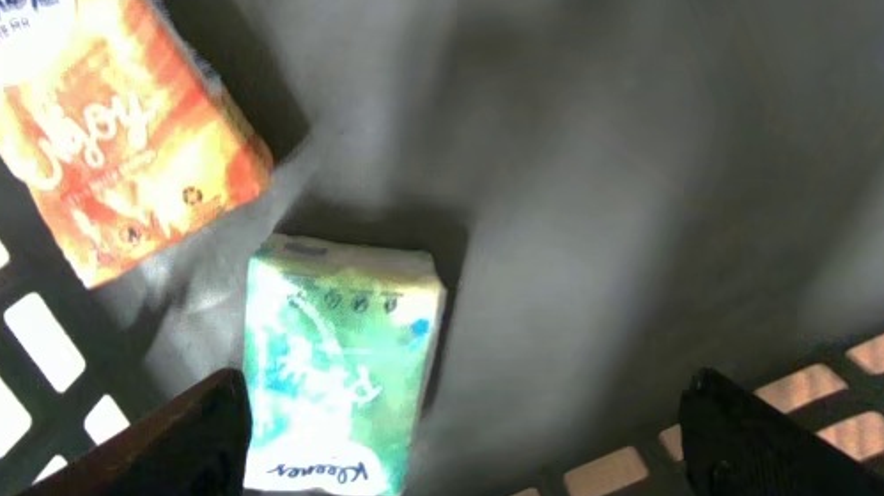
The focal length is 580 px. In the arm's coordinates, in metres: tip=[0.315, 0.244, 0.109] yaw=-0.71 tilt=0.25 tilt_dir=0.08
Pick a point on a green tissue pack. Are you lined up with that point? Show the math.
Green tissue pack: pixel (344, 298)
Going straight down, the gripper lands at: (405, 227)
Offset right in the picture: about -0.019 m
Offset up in the picture: about -0.010 m
Picture right, in the arm's axes = (cos(yaw), sin(yaw)) = (cos(-0.71), sin(-0.71)) = (0.758, -0.652)
Picture up, in the arm's axes = (-sin(yaw), cos(yaw)) = (0.652, 0.758)
Move = offset right * picture right + offset up * picture up = -0.019 * (0.758, -0.652) + (-0.010) * (0.652, 0.758) = (-0.021, 0.005) m
New position = tip + move = (0.315, 0.244) + (-0.021, 0.005) = (0.294, 0.249) m
Distance to move = sqrt((-0.021)^2 + 0.005^2) = 0.022 m
Lined up (within 0.02 m)? 0.022 >= 0.02, so no
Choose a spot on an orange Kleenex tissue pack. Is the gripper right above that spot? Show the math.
Orange Kleenex tissue pack: pixel (38, 45)
Going straight down, the gripper lands at: (405, 227)
Offset right in the picture: about -0.082 m
Offset up in the picture: about 0.056 m
Picture right, in the arm's axes = (cos(yaw), sin(yaw)) = (cos(-0.71), sin(-0.71)) = (0.758, -0.652)
Picture up, in the arm's axes = (-sin(yaw), cos(yaw)) = (0.652, 0.758)
Move = offset right * picture right + offset up * picture up = -0.082 * (0.758, -0.652) + 0.056 * (0.652, 0.758) = (-0.026, 0.096) m
New position = tip + move = (0.315, 0.244) + (-0.026, 0.096) = (0.289, 0.340) m
Distance to move = sqrt((-0.026)^2 + 0.096^2) = 0.099 m
Lined up (within 0.02 m)? 0.099 >= 0.02, so no
